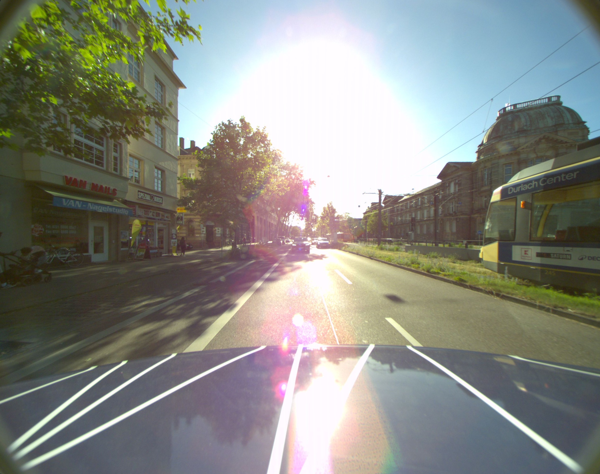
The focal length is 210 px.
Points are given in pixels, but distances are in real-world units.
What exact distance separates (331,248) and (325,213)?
63.2 feet

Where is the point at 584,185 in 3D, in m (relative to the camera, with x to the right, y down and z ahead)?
(5.85, -1.10, 4.35)

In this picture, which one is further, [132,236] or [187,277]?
[132,236]

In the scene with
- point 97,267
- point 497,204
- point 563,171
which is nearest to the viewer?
point 563,171

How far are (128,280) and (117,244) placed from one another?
607 cm

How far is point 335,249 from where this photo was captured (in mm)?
25816

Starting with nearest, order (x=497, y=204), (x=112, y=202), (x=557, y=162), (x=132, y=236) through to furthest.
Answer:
(x=557, y=162)
(x=497, y=204)
(x=112, y=202)
(x=132, y=236)

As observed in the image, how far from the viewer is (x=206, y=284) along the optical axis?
823 centimetres

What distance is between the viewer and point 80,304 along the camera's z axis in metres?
5.54

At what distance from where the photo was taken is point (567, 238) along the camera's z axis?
16.5ft

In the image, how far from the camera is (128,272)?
9.98 metres

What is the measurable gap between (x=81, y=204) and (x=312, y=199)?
46.8m

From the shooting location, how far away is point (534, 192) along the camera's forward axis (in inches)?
209

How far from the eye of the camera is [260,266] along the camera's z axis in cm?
1294

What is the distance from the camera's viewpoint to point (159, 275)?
9.46 meters

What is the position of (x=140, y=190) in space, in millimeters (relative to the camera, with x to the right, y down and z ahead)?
(-10863, -3313, 14235)

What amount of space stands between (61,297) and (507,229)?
12.8 metres

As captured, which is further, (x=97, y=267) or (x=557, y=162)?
(x=97, y=267)

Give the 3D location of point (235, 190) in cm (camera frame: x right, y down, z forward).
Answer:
(-554, -417, 1791)

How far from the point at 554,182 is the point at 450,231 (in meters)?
55.1

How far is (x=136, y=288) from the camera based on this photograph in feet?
24.0

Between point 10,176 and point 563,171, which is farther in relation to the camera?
point 10,176

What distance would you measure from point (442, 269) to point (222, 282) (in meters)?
8.82
